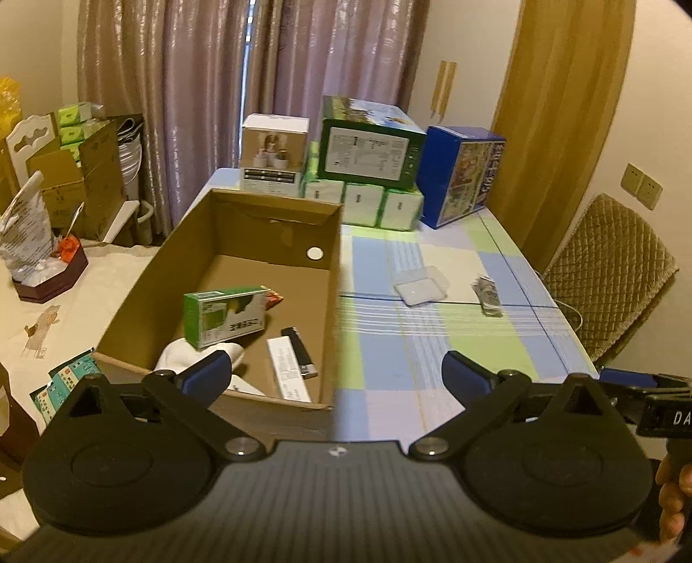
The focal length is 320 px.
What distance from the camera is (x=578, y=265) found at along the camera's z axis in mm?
906

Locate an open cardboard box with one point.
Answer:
(333,303)

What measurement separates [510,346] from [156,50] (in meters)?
1.813

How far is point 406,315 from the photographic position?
0.515m

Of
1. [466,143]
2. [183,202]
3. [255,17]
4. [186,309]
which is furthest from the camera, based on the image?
[183,202]

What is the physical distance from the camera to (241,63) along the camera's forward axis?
1.264 metres

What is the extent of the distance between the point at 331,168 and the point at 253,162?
0.166 metres

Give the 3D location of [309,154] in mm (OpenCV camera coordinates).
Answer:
(-65, -268, 691)

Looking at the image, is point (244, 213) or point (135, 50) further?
point (135, 50)

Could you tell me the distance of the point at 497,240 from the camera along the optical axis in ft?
2.486

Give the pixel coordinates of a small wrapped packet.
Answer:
(486,295)

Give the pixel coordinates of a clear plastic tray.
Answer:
(421, 287)

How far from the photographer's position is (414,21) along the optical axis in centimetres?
118.2

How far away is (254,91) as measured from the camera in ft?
4.439

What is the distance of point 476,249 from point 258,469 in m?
0.746

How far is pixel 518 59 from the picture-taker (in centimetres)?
64.4

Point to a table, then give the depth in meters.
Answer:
(432, 346), 0.468 meters

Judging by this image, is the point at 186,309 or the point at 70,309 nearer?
the point at 186,309

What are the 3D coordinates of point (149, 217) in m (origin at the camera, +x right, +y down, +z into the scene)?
(-1.022, -0.310, 1.527)

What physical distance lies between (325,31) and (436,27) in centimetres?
51.6

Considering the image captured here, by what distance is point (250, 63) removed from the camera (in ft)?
4.128
